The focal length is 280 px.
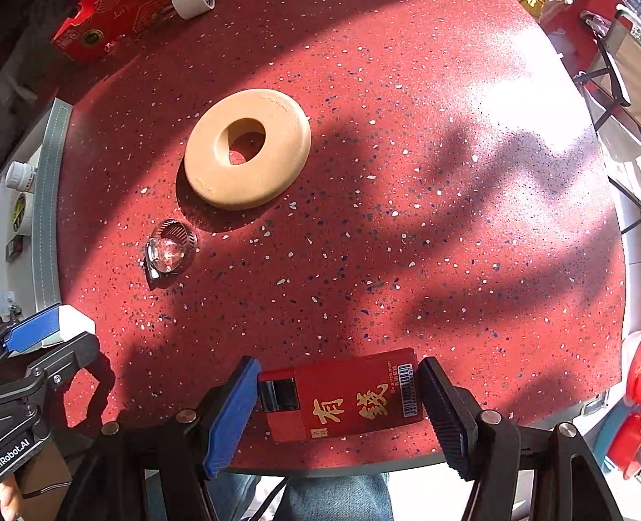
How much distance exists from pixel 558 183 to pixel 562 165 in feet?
0.060

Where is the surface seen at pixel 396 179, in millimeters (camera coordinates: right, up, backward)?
(46, 50, -163)

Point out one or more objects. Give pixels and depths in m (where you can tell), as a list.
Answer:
- metal hose clamp [170,249]: 0.178 m
- beige wooden ring [247,147]

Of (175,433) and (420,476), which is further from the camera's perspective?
(420,476)

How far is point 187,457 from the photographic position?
0.053m

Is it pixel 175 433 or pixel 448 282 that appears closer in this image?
pixel 175 433

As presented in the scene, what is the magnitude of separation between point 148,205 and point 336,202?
141 millimetres

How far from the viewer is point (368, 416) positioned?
0.101 m

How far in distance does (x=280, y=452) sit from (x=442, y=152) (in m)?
0.231

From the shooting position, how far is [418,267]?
15.8 centimetres

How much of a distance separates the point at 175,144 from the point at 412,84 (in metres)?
0.178

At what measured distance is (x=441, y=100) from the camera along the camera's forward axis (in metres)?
0.161

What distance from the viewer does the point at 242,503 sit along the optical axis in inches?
11.46

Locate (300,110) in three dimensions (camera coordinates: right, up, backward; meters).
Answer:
(-0.013, 0.093, -0.156)

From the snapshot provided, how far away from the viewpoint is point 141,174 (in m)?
0.184

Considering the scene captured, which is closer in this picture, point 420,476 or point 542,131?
point 542,131

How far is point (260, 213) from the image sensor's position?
0.562 feet

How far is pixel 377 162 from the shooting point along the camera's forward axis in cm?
16.5
